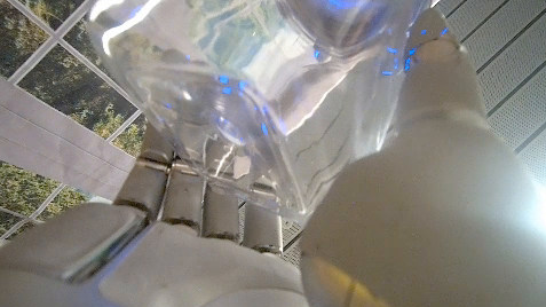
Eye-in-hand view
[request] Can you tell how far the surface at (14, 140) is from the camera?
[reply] Approximately 506 millimeters.
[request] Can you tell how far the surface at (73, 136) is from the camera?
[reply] Approximately 566 millimeters.
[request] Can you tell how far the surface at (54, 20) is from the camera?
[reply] Approximately 451 millimeters.
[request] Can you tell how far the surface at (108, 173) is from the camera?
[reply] Approximately 661 millimeters.
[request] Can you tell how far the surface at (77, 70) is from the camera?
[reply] Approximately 507 millimeters.
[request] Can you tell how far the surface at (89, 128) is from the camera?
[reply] Approximately 577 millimeters.
